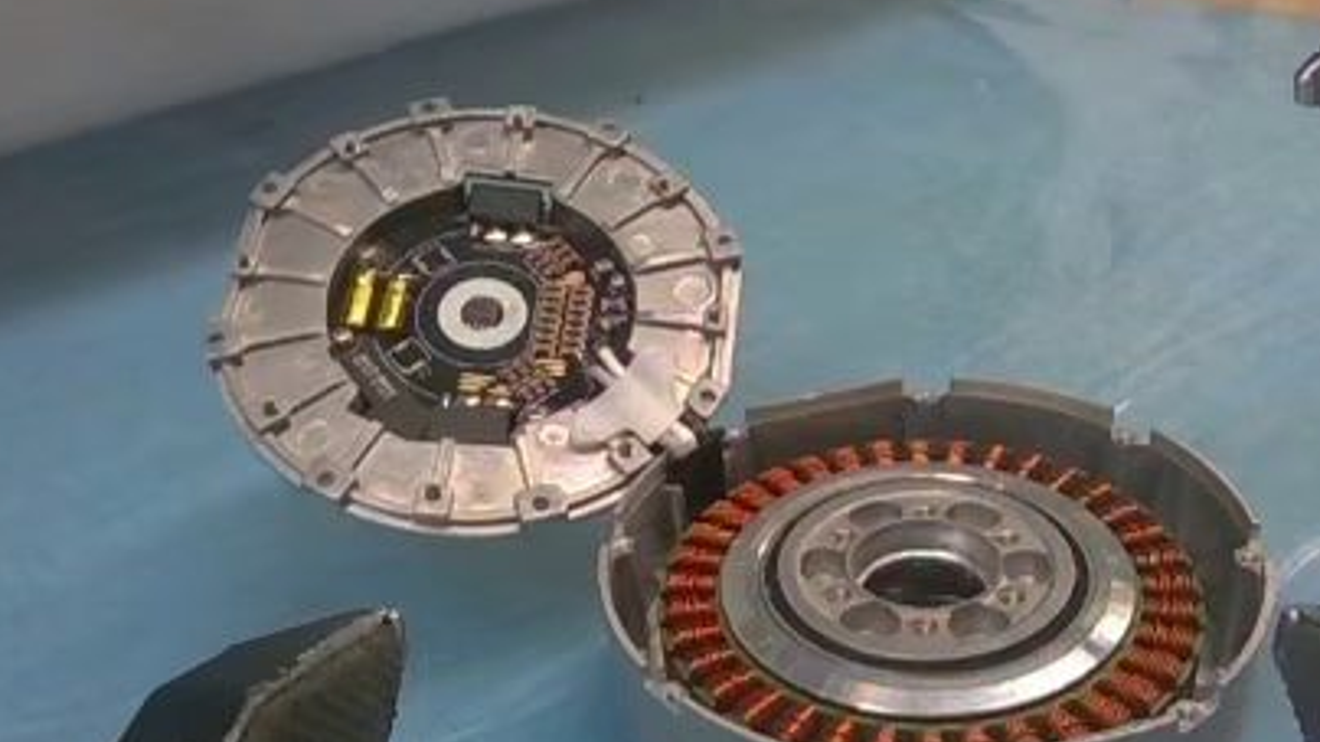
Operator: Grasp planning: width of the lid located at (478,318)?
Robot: 87 millimeters
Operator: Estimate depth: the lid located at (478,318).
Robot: 224 millimeters
